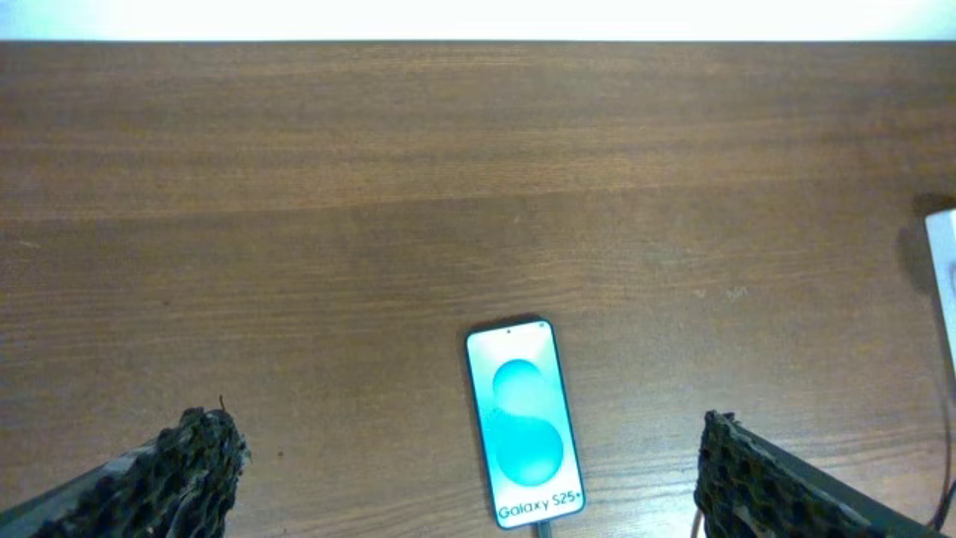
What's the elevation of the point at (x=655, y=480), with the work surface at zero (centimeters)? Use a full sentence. Relative to the work surface, the height of the point at (x=655, y=480) is 0.0cm.
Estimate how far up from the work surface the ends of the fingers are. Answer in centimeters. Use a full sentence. To bring its tips level with the work surface, the hand must descend 30.9cm.
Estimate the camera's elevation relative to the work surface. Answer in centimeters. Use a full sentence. The lens's height over the work surface is 40.6cm.
